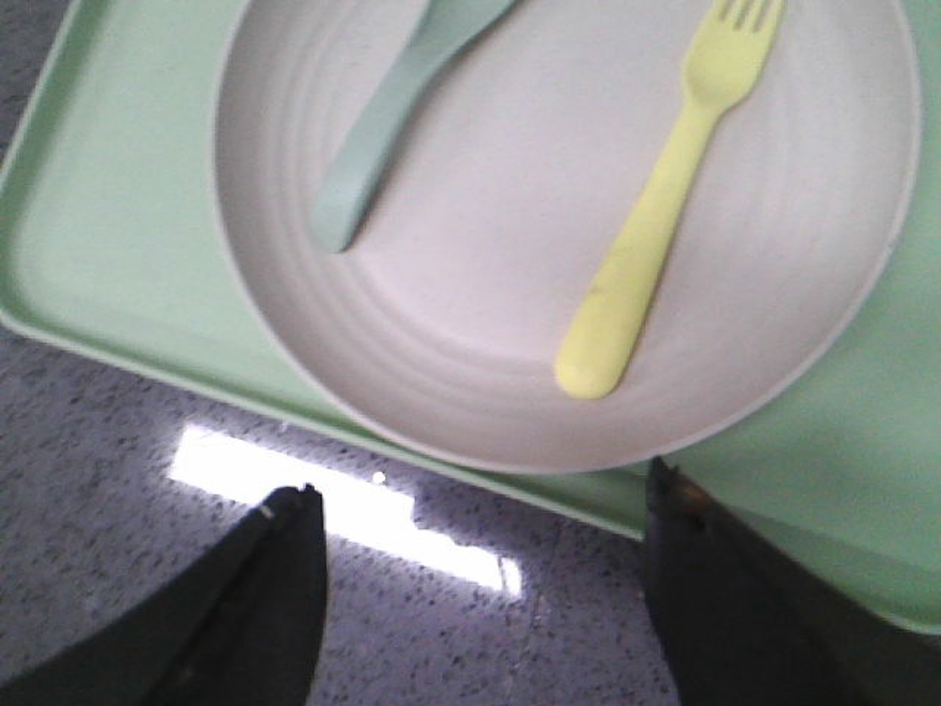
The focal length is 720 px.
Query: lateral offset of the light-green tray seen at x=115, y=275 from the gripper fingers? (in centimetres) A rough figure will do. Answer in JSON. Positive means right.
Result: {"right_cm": -14}
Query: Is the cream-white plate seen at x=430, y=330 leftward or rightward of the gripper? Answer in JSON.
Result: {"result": "left"}
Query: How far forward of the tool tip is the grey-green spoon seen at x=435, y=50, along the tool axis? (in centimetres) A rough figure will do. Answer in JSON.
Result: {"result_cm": 19}
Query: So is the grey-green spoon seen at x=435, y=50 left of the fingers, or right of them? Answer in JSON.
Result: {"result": "left"}
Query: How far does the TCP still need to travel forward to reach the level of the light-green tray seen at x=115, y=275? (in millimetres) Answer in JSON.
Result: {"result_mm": 165}
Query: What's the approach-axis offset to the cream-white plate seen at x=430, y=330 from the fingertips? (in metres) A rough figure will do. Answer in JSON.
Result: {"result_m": 0.14}
